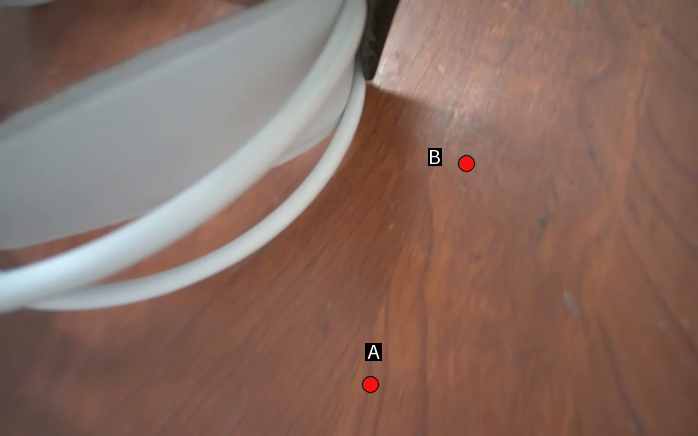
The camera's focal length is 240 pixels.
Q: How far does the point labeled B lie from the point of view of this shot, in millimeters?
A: 94 millimeters.
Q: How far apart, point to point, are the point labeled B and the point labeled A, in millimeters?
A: 81 millimeters.
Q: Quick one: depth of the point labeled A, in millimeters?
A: 81 millimeters.
